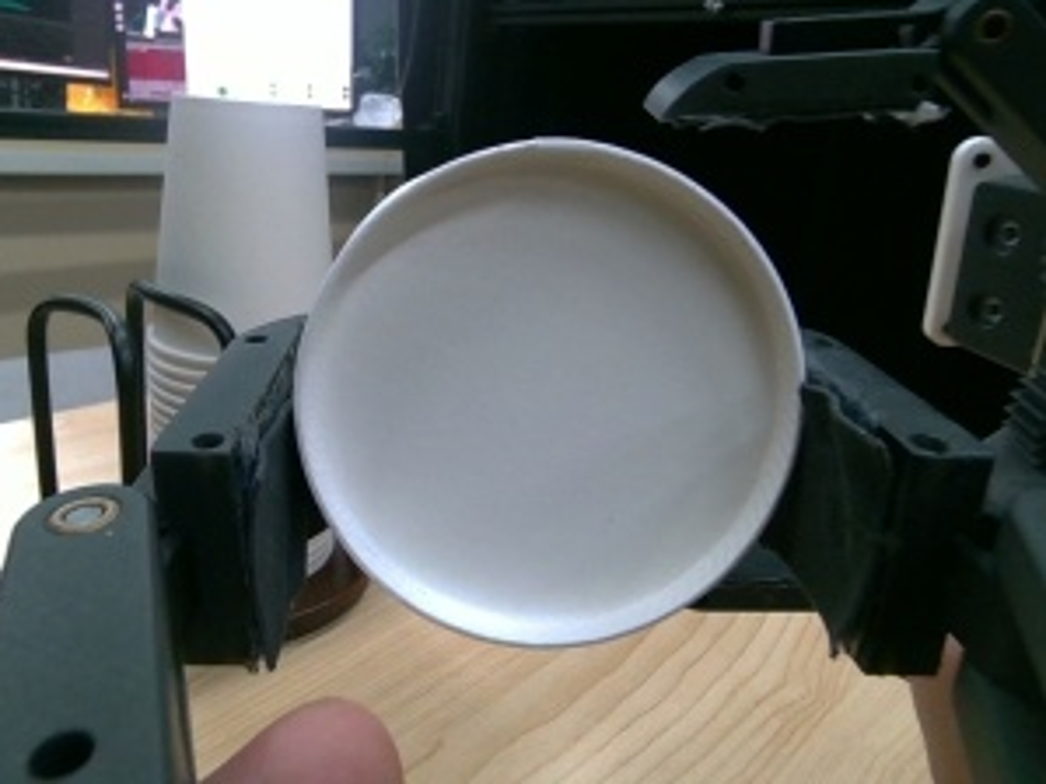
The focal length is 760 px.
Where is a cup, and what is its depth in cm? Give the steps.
Location: (550, 383)
Opposite edges: (438, 617), (663, 166)
Apparent size = sqrt((663 - 438)^2 + (617 - 166)^2) = 504 px
True size ≈ 5.8 cm
Distance from the camera = focal length * true size / apparent size = 760 * 5.8 / 504 = 8.7 cm
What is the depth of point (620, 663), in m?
0.300
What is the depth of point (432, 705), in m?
0.270
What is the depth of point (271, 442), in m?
0.085
